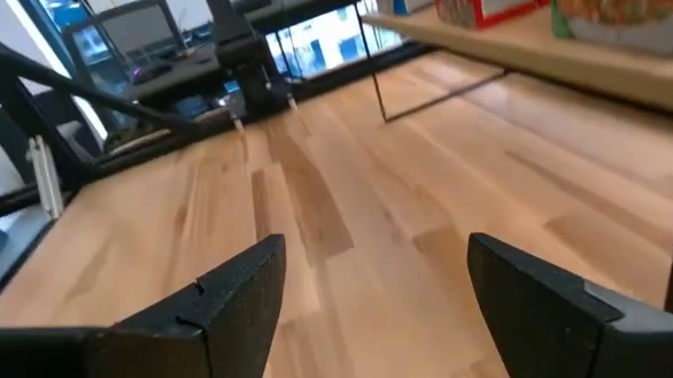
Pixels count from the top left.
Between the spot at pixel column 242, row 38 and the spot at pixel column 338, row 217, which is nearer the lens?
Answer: the spot at pixel column 338, row 217
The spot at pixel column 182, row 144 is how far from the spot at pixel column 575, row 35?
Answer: 672 millimetres
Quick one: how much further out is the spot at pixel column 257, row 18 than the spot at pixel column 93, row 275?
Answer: 584 millimetres
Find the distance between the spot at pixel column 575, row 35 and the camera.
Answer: 182 millimetres
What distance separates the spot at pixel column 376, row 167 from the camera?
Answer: 432 millimetres
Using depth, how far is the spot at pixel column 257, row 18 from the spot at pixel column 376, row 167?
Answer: 767 millimetres
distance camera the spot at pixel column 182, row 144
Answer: 711 millimetres
